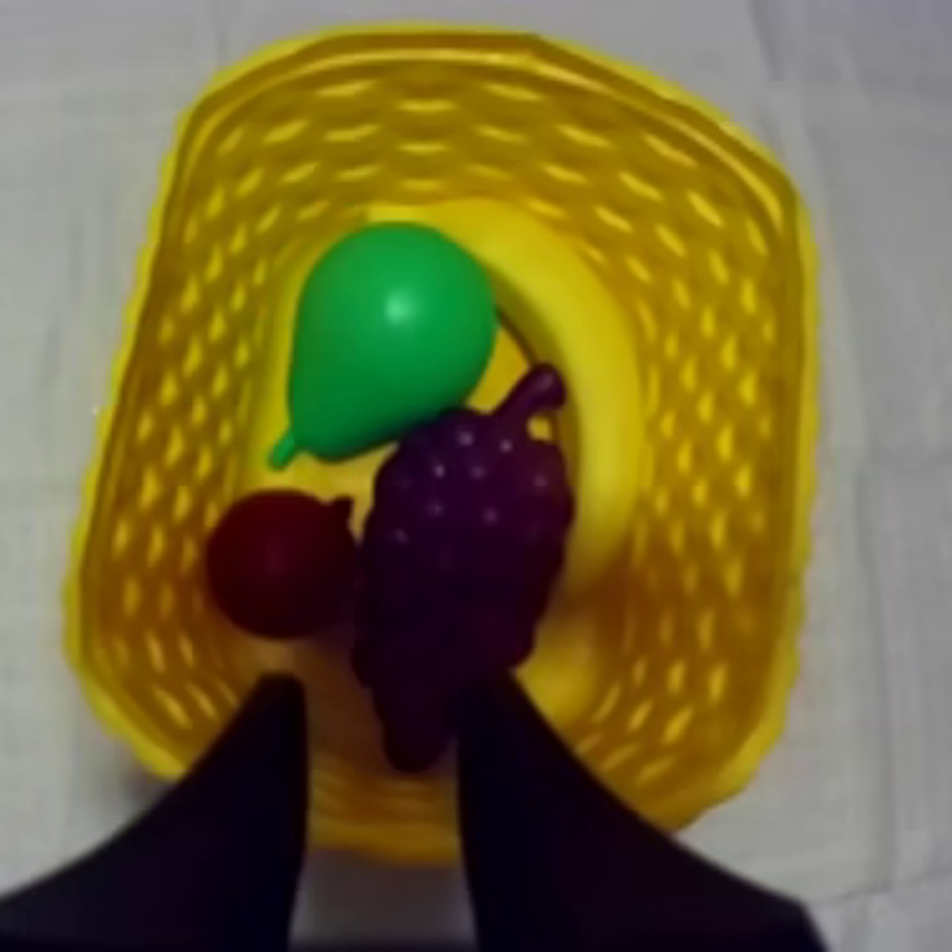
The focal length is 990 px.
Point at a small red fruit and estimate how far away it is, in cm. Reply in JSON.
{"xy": [279, 565], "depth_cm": 28.6}
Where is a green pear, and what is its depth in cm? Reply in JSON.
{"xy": [386, 338], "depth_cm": 28.9}
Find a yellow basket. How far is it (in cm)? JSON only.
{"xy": [738, 206], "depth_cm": 27.9}
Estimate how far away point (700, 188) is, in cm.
28.8
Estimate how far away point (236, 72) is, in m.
0.246
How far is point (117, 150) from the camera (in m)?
0.356
